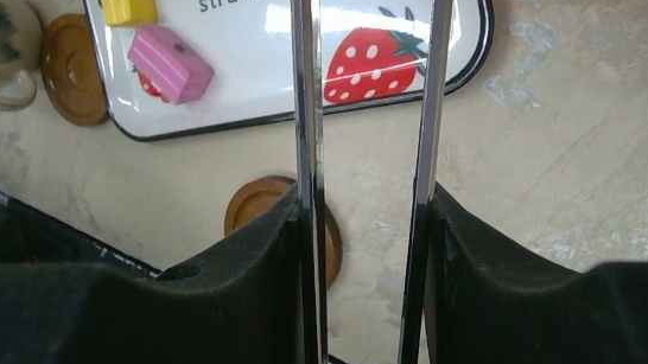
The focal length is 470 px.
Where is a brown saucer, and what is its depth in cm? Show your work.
Location: (72, 84)
Endpoints: (57, 18), (83, 126)
Span in pixels = √((83 - 57)² + (126 - 18)²) = 111 px
Real span ≈ 10.8 cm
Depth = focal length · real span / span in pixels = 470 · 10.8 / 111 = 45.7 cm
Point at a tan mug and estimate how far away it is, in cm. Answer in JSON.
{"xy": [12, 30], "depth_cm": 43.1}
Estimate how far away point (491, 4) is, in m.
0.27
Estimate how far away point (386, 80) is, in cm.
31.9
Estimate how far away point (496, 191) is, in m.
0.31
